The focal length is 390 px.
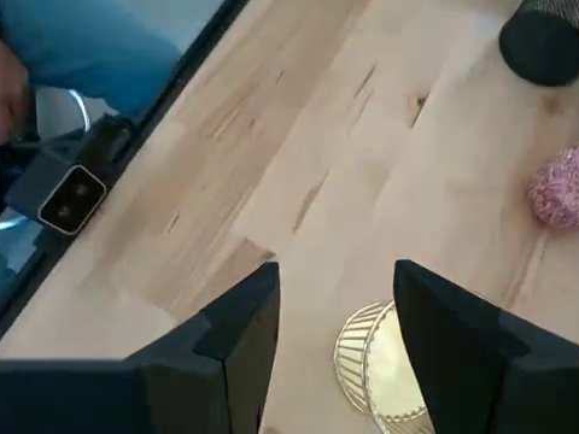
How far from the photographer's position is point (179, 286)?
28.3cm

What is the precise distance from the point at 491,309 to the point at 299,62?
31.3 cm

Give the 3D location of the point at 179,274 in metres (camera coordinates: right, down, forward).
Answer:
(-0.080, 0.042, 0.286)

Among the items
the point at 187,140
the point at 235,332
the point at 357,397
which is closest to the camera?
the point at 235,332

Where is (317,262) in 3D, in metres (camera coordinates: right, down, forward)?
(0.021, 0.034, 0.290)

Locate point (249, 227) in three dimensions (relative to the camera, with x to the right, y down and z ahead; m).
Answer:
(-0.030, 0.008, 0.299)

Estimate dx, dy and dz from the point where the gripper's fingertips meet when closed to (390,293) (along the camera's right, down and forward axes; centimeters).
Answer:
(5.9, 3.8, 17.5)

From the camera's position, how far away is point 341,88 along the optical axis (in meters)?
0.34

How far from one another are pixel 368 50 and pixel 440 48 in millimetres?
67

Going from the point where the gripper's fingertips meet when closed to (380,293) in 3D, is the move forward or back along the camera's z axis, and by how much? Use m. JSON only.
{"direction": "forward", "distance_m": 0.175}

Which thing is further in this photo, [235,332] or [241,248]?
[241,248]

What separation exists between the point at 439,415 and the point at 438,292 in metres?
0.03

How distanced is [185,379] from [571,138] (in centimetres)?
38.9

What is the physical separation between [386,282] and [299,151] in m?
0.12

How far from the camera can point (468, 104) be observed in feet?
1.09

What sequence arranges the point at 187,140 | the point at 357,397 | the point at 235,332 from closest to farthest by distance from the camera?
the point at 235,332, the point at 357,397, the point at 187,140

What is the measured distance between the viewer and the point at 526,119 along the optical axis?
0.33m

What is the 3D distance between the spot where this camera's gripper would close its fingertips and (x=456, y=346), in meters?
0.04

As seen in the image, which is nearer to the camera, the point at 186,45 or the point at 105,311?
the point at 105,311

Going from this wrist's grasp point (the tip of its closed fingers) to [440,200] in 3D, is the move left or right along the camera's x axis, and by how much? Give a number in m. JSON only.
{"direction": "right", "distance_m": 0.106}

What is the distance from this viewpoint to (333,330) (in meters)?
0.28

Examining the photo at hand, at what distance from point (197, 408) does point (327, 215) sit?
25.7cm

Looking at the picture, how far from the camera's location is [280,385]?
26.4 centimetres

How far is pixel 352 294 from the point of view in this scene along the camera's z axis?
0.28 m

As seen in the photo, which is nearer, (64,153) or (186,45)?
(64,153)

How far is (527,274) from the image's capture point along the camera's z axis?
28.9 cm

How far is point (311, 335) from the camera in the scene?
274 millimetres
